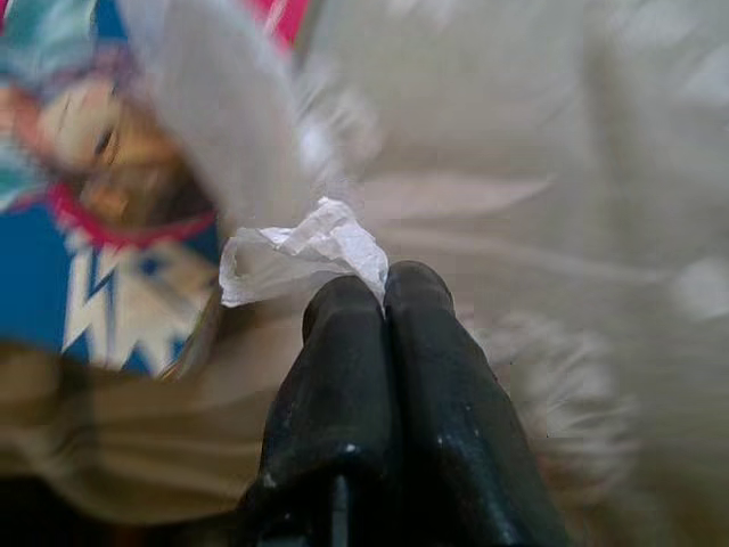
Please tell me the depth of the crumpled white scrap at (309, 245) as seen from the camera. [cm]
11.5 cm.
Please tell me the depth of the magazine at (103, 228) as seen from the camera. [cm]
12.3 cm.
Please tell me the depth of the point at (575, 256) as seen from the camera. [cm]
16.1 cm.
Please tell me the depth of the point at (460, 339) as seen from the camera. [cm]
6.8 cm.
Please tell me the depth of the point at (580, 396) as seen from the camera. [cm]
16.0 cm.
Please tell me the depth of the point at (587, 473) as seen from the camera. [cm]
16.6 cm.
